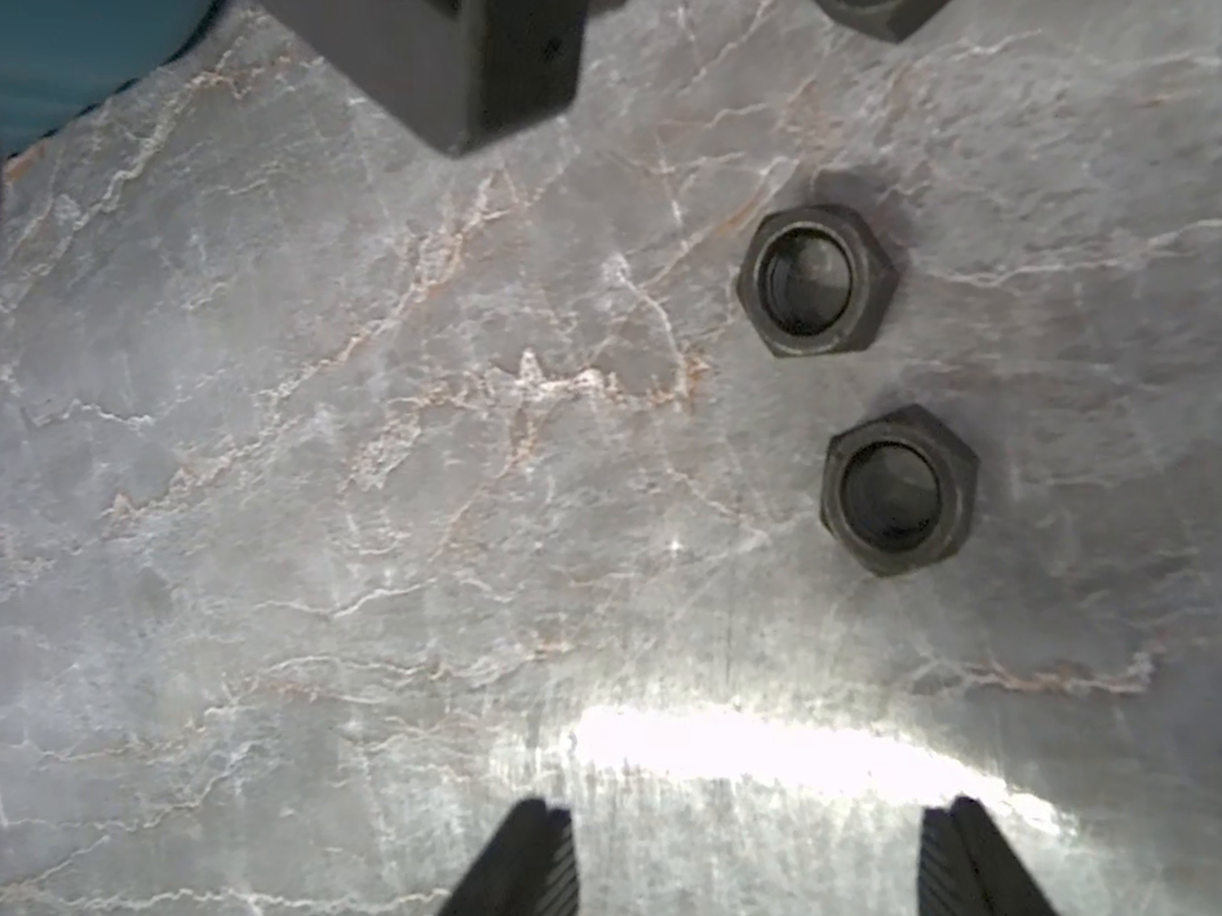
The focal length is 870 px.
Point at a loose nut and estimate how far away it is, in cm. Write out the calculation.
Location: (902, 486)
Edge pixels: (821, 518), (977, 466)
Size in pixels = √((977 - 821)² + (518 - 466)²) = 164 px
Actual size ≈ 2.3 cm
Distance from the camera = focal length · actual size / size in pixels = 870 · 2.3 / 164 = 12.2 cm
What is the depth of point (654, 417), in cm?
15.0
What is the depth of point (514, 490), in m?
0.162
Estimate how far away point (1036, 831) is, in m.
0.127
